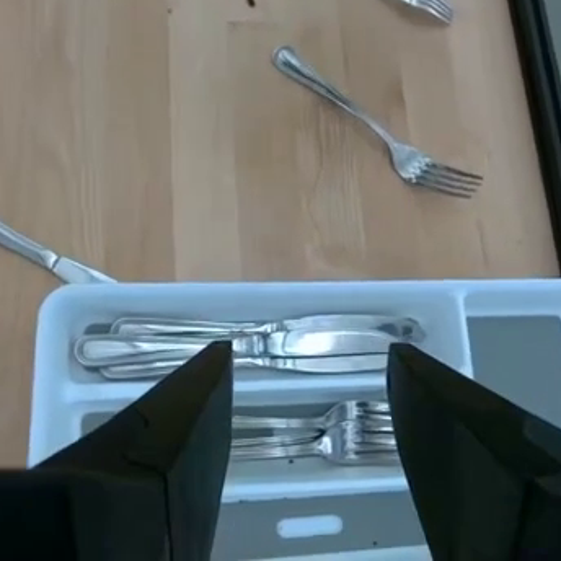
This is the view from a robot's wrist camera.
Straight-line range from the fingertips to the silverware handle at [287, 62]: 35.8 cm.
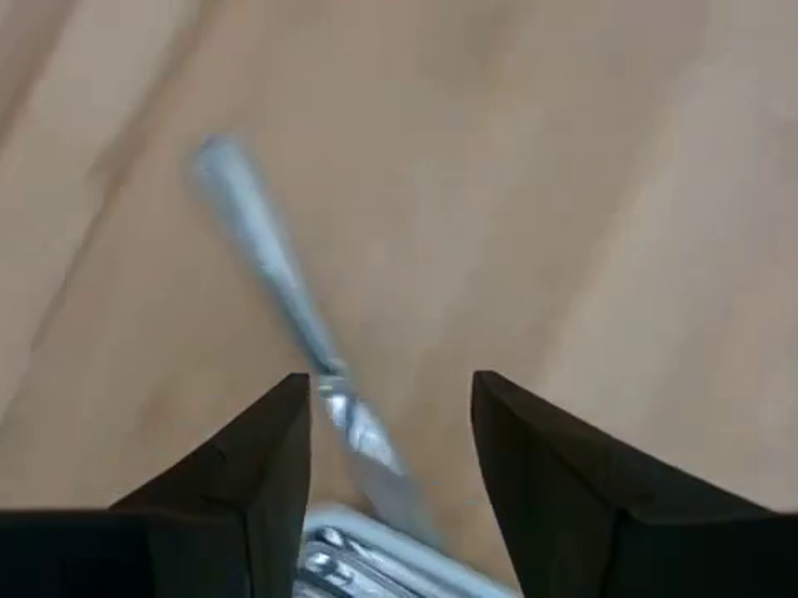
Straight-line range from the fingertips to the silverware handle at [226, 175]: 13.8 cm.
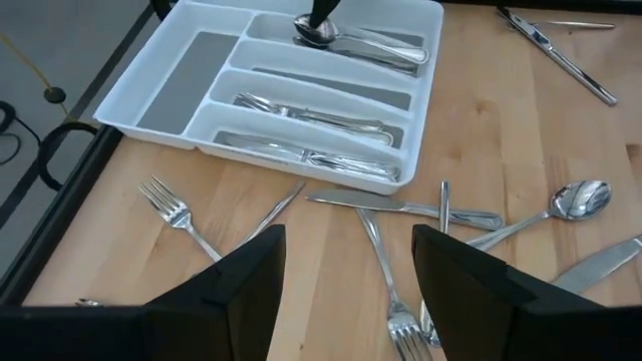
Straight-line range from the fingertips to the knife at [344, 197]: 26.3 cm.
